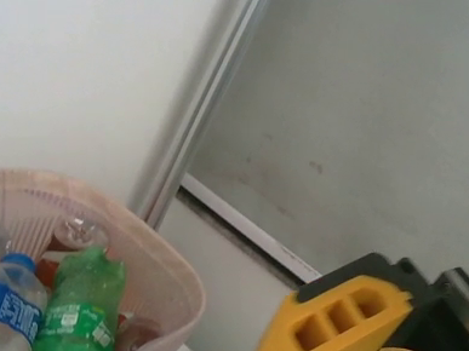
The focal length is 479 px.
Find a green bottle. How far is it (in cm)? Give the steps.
Location: (81, 308)
Endpoints: (48, 308), (118, 319)
Size in pixels = sqrt((118 - 48)^2 + (319 - 308)^2) = 71 px
Real size: about 5.7 cm
Depth = focal length * real size / size in pixels = 479 * 5.7 / 71 = 38.5 cm
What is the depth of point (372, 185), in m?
0.767
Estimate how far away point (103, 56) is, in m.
0.673
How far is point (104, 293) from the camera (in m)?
0.410
